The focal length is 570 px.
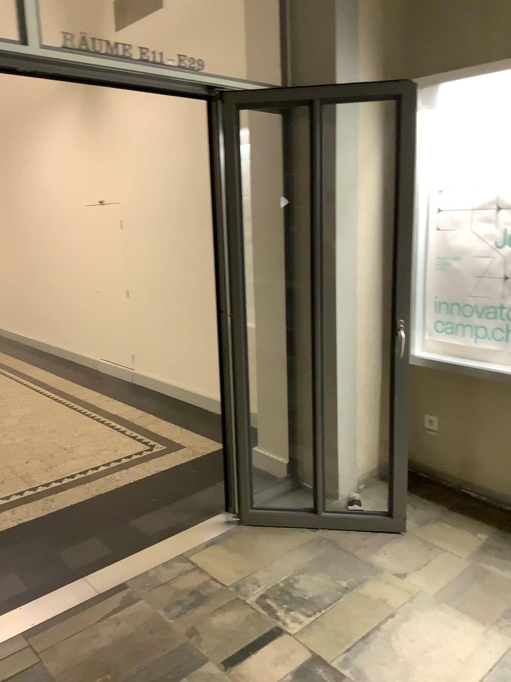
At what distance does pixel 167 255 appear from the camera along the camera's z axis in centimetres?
487

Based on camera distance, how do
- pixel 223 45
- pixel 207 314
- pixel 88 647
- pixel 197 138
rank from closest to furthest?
pixel 88 647 < pixel 223 45 < pixel 197 138 < pixel 207 314

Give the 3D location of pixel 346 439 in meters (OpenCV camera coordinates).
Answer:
(0.50, 0.58, 3.11)

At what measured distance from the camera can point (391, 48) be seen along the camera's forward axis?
2971 mm

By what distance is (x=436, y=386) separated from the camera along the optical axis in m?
3.24

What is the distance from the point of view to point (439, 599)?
7.66ft

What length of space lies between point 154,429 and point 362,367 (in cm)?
193

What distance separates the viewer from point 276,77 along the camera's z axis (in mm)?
3012

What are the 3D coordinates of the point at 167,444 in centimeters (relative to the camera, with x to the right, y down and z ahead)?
(-62, 80, 406)

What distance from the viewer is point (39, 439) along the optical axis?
4180mm

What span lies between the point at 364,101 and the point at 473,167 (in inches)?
29.0

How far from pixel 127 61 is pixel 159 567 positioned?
220cm

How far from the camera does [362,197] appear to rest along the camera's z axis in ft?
9.17

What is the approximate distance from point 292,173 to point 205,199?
2003 millimetres

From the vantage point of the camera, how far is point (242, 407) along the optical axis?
3096 millimetres

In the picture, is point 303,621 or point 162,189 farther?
point 162,189

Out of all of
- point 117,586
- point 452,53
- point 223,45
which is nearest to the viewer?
point 117,586

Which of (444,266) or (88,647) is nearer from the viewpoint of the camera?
(88,647)

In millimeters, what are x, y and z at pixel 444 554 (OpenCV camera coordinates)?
(887, 1029, 2646)

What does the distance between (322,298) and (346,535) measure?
118cm

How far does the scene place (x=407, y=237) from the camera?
2686 mm

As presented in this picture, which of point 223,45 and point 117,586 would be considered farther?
point 223,45

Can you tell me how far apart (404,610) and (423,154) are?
2.19 m
